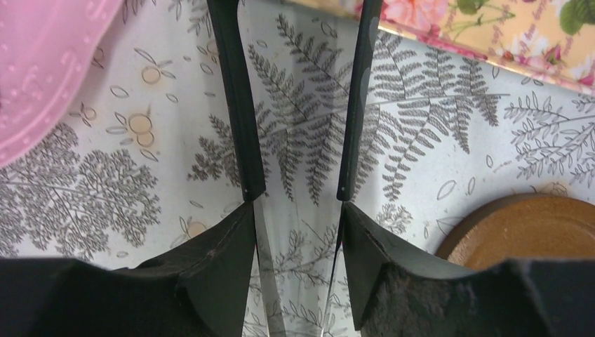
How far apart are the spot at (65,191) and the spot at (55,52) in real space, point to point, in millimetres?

Approximately 66 millimetres.

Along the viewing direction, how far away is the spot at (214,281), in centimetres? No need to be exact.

8 centimetres from the camera.

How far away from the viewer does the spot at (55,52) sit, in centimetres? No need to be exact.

13 centimetres from the camera.

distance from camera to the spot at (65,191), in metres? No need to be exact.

I'd estimate 0.15 metres.

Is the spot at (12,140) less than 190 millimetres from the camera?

yes

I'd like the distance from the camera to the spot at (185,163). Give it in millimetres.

Maybe 150 millimetres.

